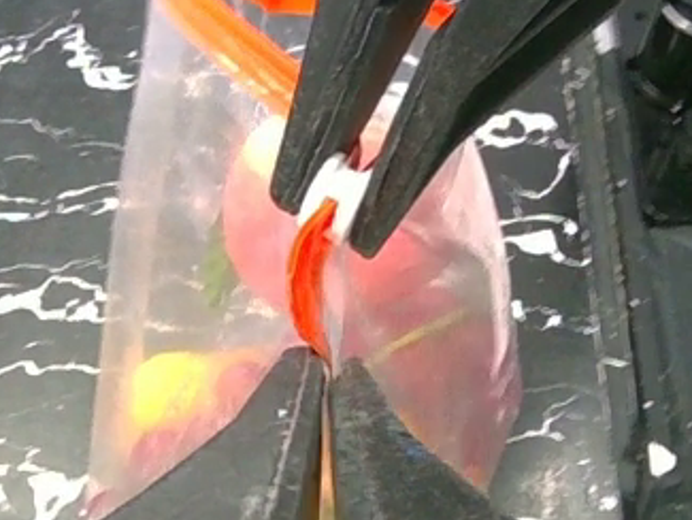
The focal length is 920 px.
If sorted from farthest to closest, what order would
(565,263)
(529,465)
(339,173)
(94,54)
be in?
(94,54) > (565,263) > (529,465) > (339,173)

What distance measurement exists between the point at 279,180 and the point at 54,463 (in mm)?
269

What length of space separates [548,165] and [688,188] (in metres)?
0.07

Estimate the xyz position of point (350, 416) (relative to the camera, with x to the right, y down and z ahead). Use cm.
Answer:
(0.0, 2.0, 11.5)

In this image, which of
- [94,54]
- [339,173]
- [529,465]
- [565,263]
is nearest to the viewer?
[339,173]

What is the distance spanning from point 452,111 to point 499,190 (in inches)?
13.00

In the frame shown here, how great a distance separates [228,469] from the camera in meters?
0.10

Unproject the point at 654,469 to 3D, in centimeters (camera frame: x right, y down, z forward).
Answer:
(13.4, 9.1, 40.1)

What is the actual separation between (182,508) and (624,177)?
0.43 m

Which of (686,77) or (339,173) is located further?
(686,77)

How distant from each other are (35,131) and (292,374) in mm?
410

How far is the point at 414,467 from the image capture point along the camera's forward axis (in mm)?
96

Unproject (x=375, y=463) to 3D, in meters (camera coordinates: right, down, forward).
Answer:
(0.003, 0.022, 0.098)

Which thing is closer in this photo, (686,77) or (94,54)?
(686,77)

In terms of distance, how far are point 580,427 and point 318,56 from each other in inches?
11.58

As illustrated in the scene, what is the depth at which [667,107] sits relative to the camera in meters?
0.50

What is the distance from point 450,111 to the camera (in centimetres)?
15.7

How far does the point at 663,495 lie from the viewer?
1.295ft

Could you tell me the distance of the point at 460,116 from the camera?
16.0 cm

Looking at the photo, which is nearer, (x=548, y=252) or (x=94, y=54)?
(x=548, y=252)

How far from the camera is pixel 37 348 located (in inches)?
16.77

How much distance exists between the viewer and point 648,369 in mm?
427

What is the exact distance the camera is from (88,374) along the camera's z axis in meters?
0.42
